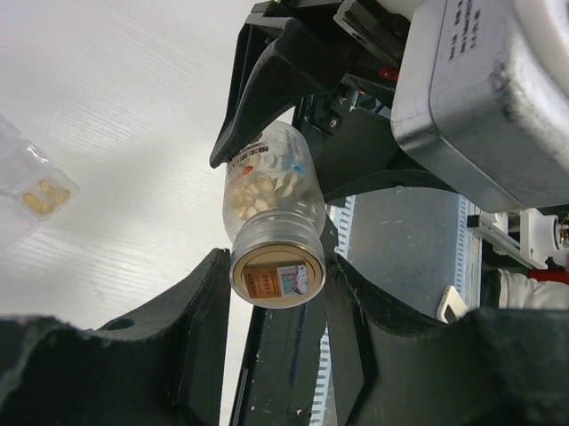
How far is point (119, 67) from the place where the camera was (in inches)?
13.41

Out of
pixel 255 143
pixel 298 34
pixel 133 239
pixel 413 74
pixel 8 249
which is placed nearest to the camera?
pixel 413 74

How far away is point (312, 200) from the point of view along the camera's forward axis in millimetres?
164

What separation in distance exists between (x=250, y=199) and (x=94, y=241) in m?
0.218

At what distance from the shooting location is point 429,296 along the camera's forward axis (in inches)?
25.95

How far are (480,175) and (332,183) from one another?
0.127m

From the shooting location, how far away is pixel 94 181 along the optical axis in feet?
1.039

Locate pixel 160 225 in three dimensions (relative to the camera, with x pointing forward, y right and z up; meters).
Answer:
(0.352, -0.126, -0.011)

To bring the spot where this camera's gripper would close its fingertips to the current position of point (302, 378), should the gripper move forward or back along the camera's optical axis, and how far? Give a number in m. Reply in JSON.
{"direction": "back", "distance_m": 0.066}

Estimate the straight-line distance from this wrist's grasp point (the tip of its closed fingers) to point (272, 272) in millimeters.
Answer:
11

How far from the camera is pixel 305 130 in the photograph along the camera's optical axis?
1.622 ft

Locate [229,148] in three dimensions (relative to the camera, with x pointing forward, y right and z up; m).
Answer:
(0.178, -0.028, 0.034)

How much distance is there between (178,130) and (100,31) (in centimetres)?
11.4

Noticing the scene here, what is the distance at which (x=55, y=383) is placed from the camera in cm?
3.1

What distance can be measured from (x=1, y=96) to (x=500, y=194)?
0.356 m

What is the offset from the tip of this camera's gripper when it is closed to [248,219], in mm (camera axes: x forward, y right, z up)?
(2, -13, 16)

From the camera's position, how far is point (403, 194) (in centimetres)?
63.3

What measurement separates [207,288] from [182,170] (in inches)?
11.38

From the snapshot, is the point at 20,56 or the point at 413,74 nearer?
the point at 413,74

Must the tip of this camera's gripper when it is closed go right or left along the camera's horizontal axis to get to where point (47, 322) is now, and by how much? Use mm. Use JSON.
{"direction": "left", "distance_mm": 20}

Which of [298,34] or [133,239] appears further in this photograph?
[133,239]

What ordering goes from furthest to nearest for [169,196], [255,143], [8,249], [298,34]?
1. [169,196]
2. [8,249]
3. [255,143]
4. [298,34]

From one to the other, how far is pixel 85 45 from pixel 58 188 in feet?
0.455

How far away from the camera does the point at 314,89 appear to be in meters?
0.113

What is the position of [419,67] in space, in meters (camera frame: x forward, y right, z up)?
(0.068, 0.026, 0.029)

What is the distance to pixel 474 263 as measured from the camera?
794 millimetres
